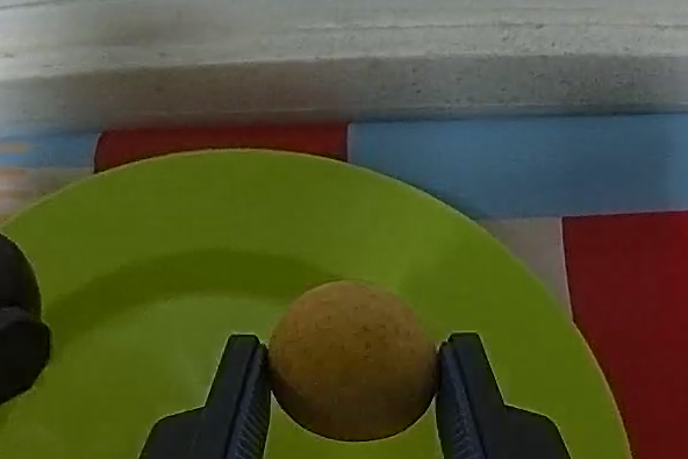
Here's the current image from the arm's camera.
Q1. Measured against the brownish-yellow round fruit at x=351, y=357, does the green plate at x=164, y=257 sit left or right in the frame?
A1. left

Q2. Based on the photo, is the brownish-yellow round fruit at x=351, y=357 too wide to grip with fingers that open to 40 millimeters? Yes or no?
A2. no

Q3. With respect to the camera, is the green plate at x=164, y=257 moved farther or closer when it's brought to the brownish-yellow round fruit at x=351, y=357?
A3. closer

